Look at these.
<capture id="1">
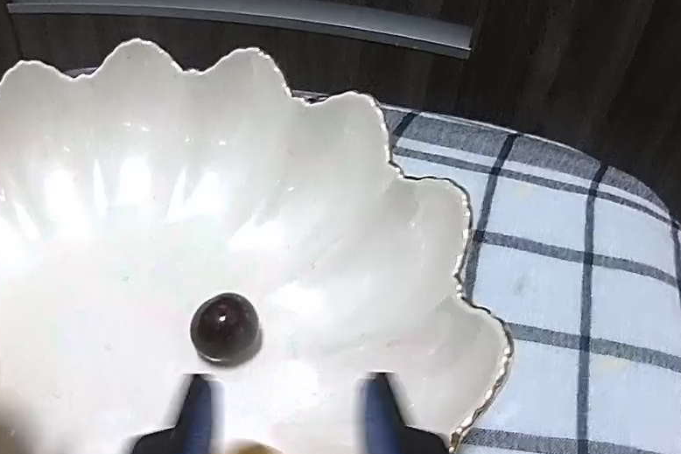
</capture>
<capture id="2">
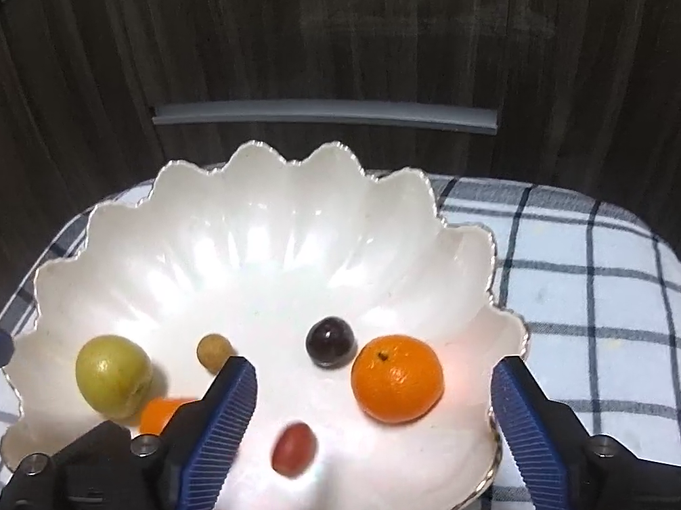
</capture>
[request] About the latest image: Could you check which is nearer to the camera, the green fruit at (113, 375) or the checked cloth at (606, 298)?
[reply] the green fruit
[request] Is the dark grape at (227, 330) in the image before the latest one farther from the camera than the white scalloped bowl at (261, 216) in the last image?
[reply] no
